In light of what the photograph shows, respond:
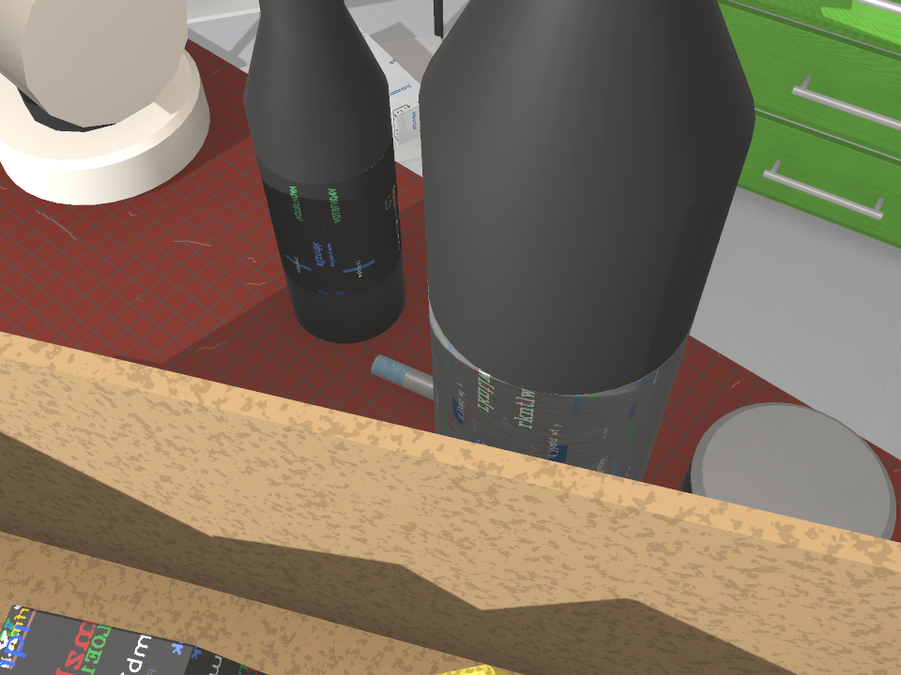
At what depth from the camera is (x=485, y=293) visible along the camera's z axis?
266mm

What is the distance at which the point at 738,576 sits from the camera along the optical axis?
0.270m

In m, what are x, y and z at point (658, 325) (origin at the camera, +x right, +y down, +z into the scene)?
(0.059, -0.003, 0.274)

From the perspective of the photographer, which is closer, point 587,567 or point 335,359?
point 587,567

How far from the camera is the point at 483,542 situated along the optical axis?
29.8 cm

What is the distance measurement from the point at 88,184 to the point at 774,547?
16.75 inches

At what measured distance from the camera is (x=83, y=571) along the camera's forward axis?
0.422 meters

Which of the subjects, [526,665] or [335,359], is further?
[335,359]

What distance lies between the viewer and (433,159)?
249mm

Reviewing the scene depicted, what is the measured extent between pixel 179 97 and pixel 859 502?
413 millimetres

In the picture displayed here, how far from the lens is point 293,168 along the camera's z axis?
39.5 centimetres

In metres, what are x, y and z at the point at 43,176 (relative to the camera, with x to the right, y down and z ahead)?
(-0.224, -0.089, 0.532)

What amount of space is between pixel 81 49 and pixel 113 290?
0.124m

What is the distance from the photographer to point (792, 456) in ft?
1.359

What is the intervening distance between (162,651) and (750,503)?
24.0 cm

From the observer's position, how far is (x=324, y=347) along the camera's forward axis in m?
0.493

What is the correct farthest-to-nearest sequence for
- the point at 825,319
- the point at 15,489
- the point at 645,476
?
the point at 825,319 → the point at 645,476 → the point at 15,489

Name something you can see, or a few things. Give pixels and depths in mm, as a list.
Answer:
- battery [404,376]: 471 mm
